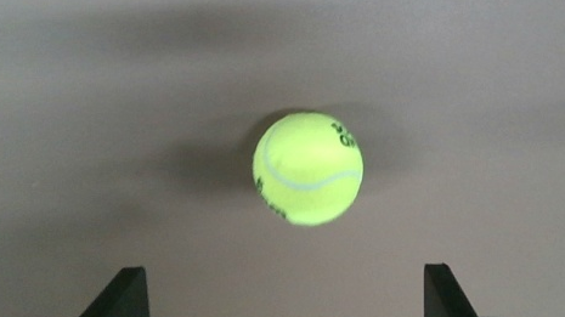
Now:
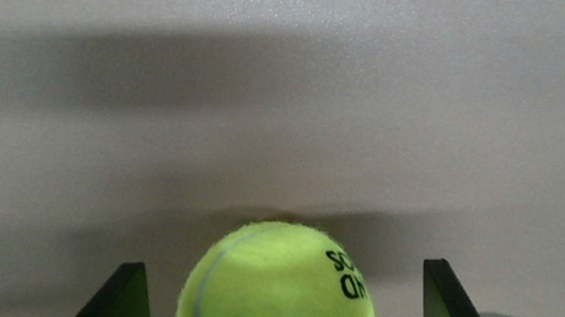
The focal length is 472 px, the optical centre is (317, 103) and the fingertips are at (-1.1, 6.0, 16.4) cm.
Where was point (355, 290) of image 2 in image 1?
[348, 142]
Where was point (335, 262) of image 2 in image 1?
[337, 129]
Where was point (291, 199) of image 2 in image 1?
[308, 101]
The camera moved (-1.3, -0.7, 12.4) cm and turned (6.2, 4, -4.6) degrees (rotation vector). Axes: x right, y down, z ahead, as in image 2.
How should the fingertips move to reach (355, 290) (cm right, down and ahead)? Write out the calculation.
In image 1: (348, 142)
Lens distortion: small
Without the rotation = (348, 142) rotated by (-6.2, -4, 4.6) degrees = (310, 195)
Parallax in y = 195 - 290 = -95 px
Pixels from centre = 195 - 103 = 92 px
Depth = (focal length * move down - pixels from centre * move ahead) / parallax = (472 * (-0.7) - 92 * 12.4) / (-95) = (-330.4 - 1140.8) / (-95) = -1471.2 / (-95) = 15.5 cm
Right of the camera = (x - centre x) * depth / focal length = (355 - 317) * 15.5 / 472 = 1.2 cm
Down from the camera = (y - centre y) * depth / focal length = (290 - 103) * 15.5 / 472 = 6.1 cm
Offset = (right, down, depth) - fingertips = (1.2, 6.1, 15.5) - (-1.1, 6.0, 16.4) = (2.3, 0.1, -0.9) cm
Between the fingers? maybe
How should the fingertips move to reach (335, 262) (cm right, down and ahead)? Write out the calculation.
In image 1: (337, 129)
Lens distortion: small
Without the rotation = (337, 129) rotated by (-6.2, -4, 4.6) degrees = (300, 181)
Parallax in y = 181 - 262 = -81 px
Pixels from centre = 181 - 103 = 78 px
Depth = (focal length * move down - pixels from centre * move ahead) / parallax = (472 * (-0.7) - 78 * 12.4) / (-81) = (-330.4 - 967.2) / (-81) = -1297.6 / (-81) = 16.0 cm
Right of the camera = (x - centre x) * depth / focal length = (335 - 317) * 16.0 / 472 = 0.6 cm
Down from the camera = (y - centre y) * depth / focal length = (262 - 103) * 16.0 / 472 = 5.4 cm
Offset = (right, down, depth) - fingertips = (0.6, 5.4, 16.0) - (-1.1, 6.0, 16.4) = (1.7, -0.6, -0.4) cm
Between the fingers? yes
